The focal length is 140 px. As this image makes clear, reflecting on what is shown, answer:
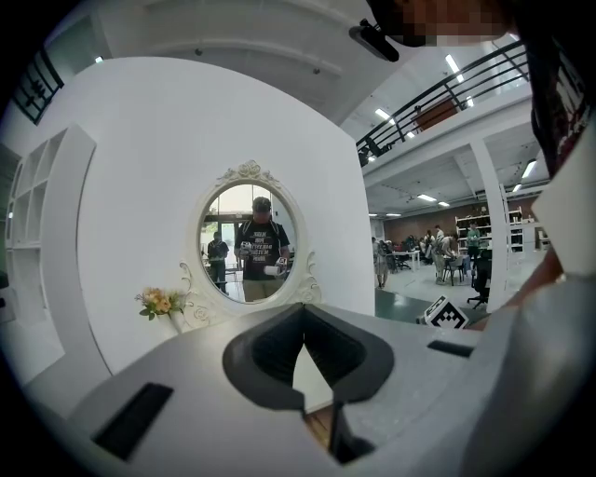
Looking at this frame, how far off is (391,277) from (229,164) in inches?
197.15

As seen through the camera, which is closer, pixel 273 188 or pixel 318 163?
pixel 273 188

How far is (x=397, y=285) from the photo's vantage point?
327.0cm

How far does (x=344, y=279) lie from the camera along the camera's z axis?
2.588 ft

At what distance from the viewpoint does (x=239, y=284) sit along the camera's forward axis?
0.591m

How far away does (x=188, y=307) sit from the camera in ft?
1.525

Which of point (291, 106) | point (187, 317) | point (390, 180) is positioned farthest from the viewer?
point (390, 180)

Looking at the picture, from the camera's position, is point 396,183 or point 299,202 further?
point 396,183

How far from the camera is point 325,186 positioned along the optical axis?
0.785 m

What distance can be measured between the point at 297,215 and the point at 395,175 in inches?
117.25

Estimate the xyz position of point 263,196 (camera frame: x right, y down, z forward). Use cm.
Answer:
(-17.5, -19.6, 64.6)

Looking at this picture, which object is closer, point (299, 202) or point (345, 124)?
point (299, 202)

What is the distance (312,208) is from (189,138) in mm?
729

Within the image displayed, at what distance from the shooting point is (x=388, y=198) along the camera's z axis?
408.9cm

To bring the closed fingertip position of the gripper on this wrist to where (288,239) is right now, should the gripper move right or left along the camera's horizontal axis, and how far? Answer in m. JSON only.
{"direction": "left", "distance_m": 0.065}

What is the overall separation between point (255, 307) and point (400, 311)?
2.569 m

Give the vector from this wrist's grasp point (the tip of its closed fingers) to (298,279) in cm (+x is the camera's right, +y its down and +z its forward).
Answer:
(-1.4, 15.2, 55.7)

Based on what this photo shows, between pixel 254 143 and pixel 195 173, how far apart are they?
329 millimetres

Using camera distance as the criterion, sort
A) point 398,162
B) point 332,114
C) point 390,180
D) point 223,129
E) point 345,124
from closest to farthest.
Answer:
point 223,129
point 398,162
point 390,180
point 332,114
point 345,124

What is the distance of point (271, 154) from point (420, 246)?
629.9 cm

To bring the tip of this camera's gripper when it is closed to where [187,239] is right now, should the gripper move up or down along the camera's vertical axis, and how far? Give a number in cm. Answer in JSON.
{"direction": "up", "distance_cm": 4.1}

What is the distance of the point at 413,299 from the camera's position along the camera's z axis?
2.227 m

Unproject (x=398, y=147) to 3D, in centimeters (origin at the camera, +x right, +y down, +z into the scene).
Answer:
(189.5, -172.6, 211.6)

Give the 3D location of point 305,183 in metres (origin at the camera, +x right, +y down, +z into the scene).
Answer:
(0.033, -0.291, 0.729)

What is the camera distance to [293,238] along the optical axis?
27.32 inches

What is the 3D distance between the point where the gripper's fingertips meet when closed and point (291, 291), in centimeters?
57.8

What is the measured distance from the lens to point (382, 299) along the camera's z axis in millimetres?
2510
